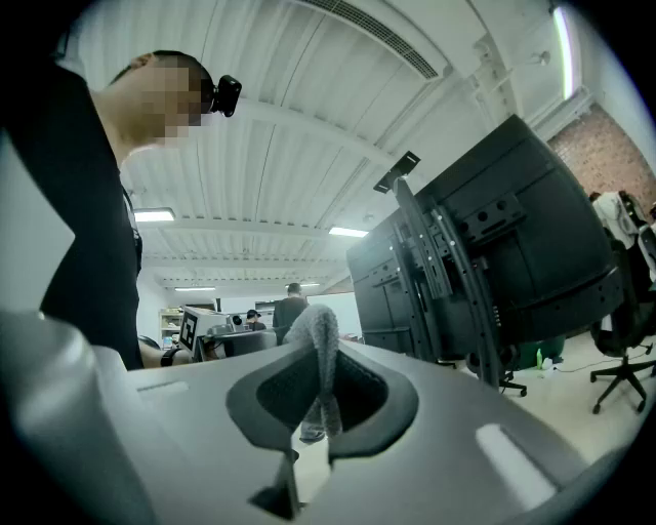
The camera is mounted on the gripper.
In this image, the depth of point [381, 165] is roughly 1.77 meters.
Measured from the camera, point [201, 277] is 3.87 meters away.
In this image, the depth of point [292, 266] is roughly 4.16 meters.
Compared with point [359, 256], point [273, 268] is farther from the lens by 2.91 meters.
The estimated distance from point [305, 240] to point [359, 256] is 2.41 meters.
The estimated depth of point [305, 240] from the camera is 3.27 meters.
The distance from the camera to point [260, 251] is 3.34 meters.
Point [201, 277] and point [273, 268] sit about 2.37 meters from each other.
